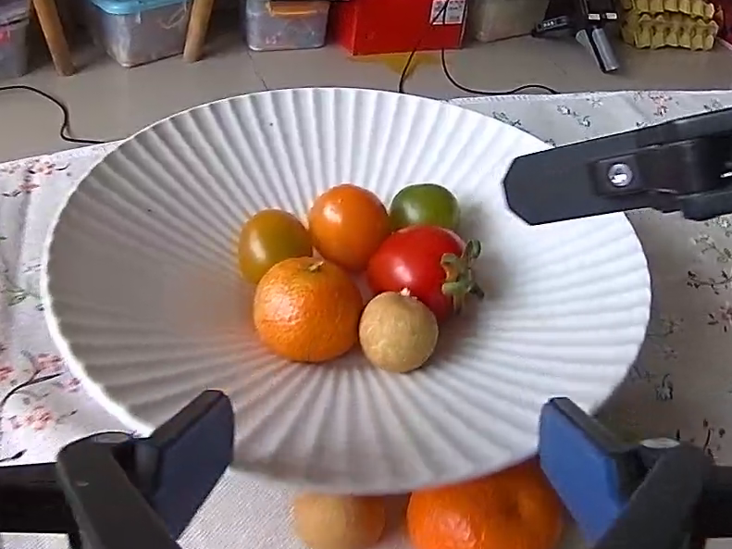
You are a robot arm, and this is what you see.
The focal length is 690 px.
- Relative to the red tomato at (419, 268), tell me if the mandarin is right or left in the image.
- left
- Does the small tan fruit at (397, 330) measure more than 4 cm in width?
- no
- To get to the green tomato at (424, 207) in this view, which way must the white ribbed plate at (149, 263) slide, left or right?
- right
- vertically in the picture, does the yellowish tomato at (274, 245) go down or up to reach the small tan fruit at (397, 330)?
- down
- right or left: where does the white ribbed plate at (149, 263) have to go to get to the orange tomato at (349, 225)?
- right
